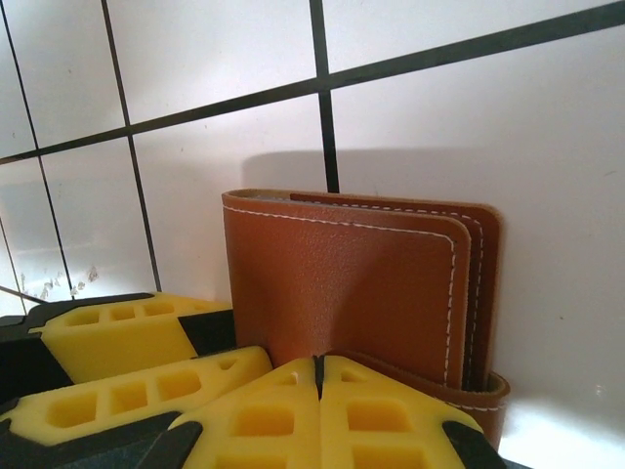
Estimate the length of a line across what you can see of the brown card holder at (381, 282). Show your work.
Actual size ~ 7.6 cm
Edges: (234, 306), (494, 326)
Apparent size = sqrt((494 - 234)**2 + (326 - 306)**2) = 261 px
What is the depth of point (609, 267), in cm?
7.5
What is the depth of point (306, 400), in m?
0.070
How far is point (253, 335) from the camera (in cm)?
12.1
